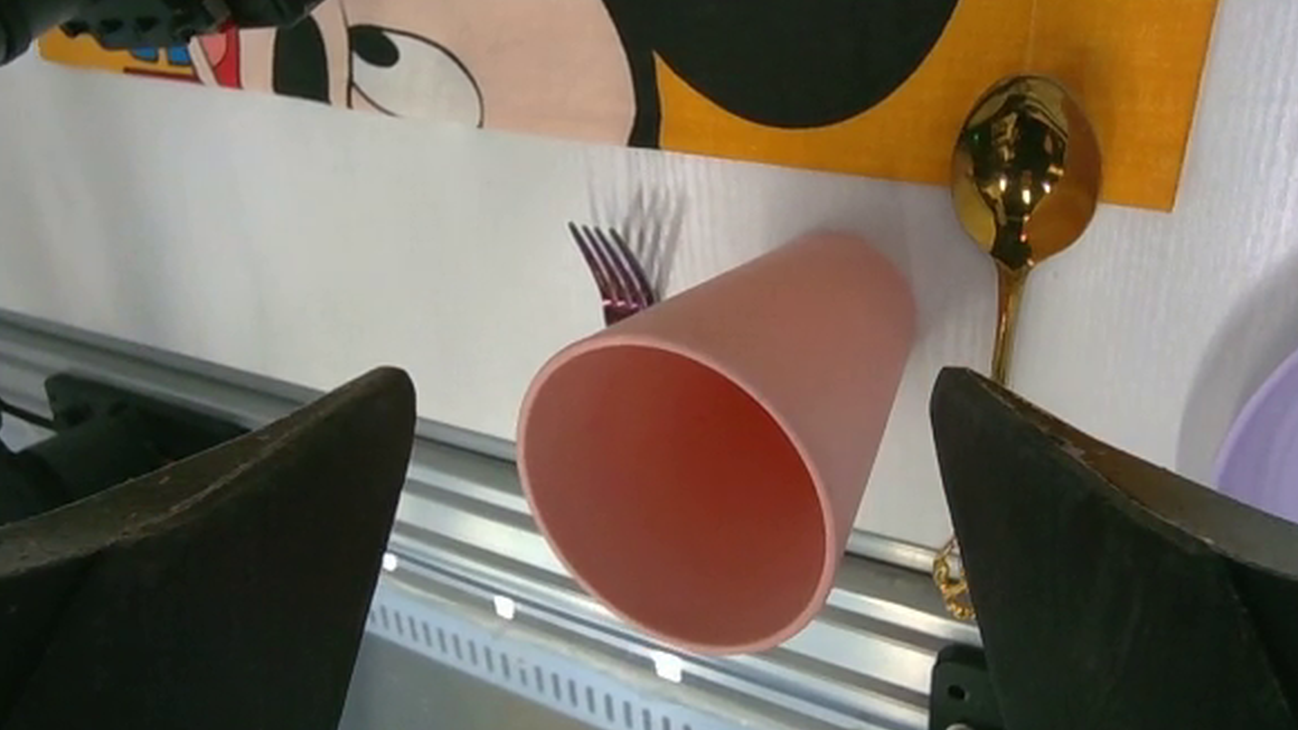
The spoon at <1028, 146> doesn't move. Which way, right or left, does the cup at <699, 442> need to travel in the image to reach it?
(A) right (B) left
Answer:
A
As seen in the frame, should the cup at <699, 442> be carried up or down to reach the spoon at <1028, 146>?
(A) up (B) down
Answer:
A
Is a finger opening of 0.16 meters too small for the cup at <699, 442>?
(A) No (B) Yes
Answer:
A
